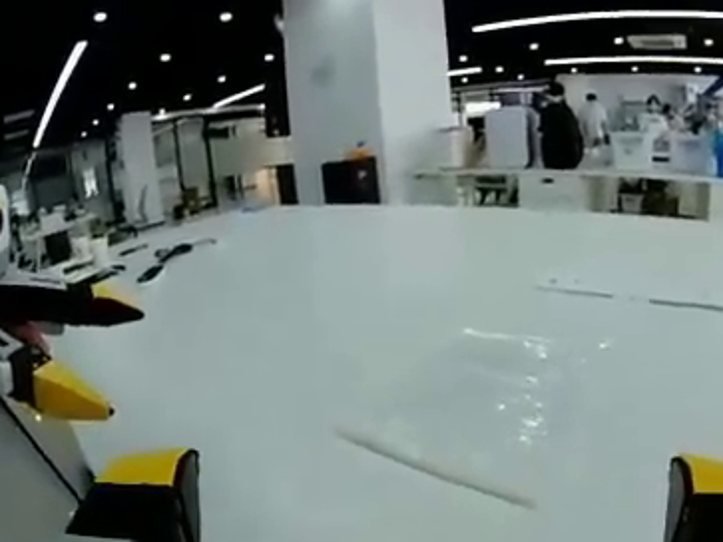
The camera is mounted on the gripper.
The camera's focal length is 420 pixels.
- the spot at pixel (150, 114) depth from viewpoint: 5.52 m
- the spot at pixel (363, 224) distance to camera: 1.23 m
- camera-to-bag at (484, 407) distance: 0.35 m
